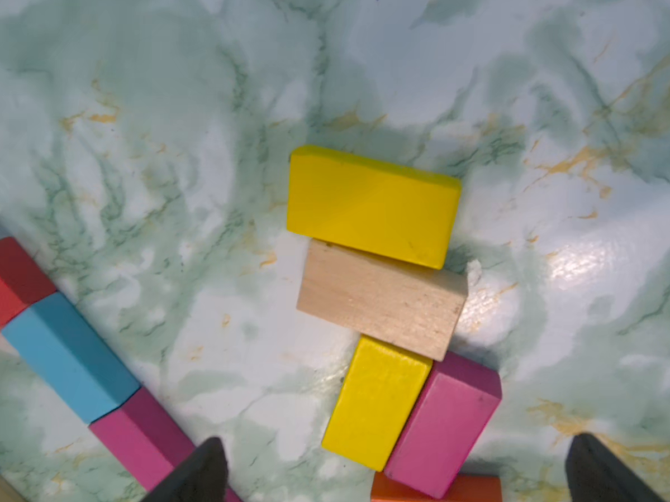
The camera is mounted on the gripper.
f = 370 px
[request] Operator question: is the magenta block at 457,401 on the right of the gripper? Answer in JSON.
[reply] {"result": true}
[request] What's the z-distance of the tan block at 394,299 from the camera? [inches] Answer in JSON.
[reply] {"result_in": 5.4}
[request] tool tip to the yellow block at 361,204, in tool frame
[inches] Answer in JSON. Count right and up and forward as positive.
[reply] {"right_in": -0.4, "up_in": 1.7, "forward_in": 2.3}
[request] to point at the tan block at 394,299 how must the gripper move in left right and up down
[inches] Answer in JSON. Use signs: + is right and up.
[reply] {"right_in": 0.1, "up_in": 0.4}
